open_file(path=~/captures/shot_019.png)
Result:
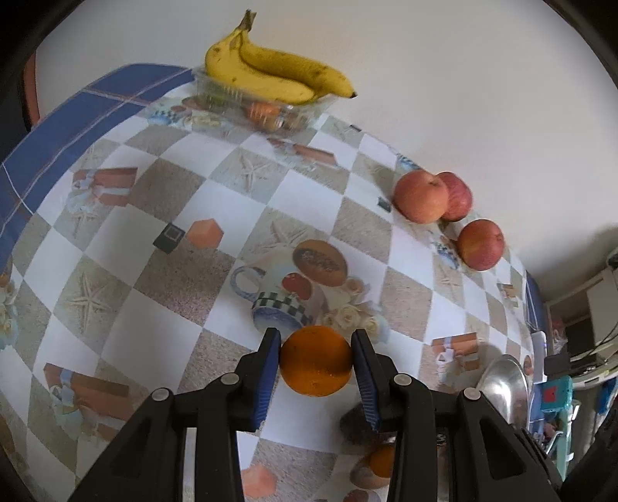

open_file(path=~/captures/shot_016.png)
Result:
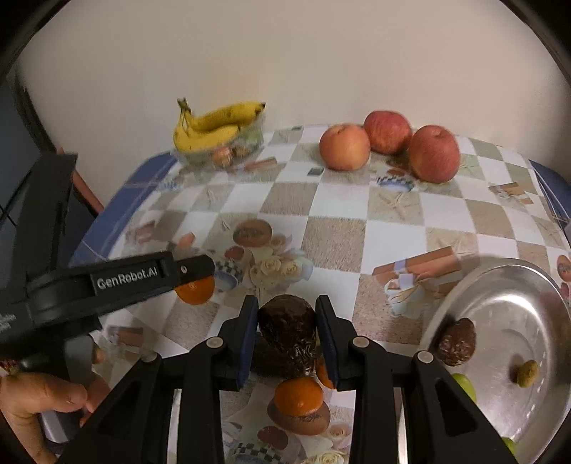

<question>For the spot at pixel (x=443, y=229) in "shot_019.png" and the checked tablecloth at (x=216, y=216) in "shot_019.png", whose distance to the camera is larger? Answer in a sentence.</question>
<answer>It's the spot at pixel (x=443, y=229) in "shot_019.png".</answer>
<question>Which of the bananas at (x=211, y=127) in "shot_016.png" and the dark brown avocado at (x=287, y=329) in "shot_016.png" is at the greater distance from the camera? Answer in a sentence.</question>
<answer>The more distant is the bananas.</answer>
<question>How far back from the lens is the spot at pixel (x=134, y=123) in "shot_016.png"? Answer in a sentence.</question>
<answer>The depth is 0.501 meters.</answer>
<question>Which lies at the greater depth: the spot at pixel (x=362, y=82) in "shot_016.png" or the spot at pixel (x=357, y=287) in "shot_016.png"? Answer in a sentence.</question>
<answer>The spot at pixel (x=362, y=82) in "shot_016.png", it's more distant.</answer>
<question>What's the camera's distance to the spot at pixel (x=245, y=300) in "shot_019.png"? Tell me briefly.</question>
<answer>0.176 meters or so.</answer>
